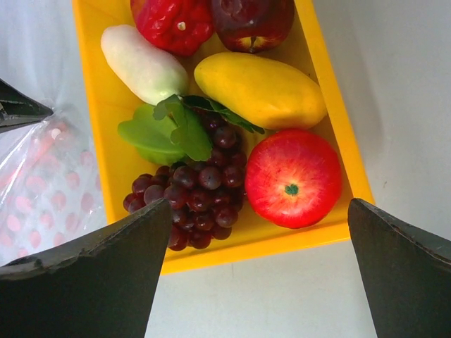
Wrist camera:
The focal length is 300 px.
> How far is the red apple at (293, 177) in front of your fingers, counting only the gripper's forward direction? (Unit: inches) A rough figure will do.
about 2 in
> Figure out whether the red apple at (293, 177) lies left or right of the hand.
right
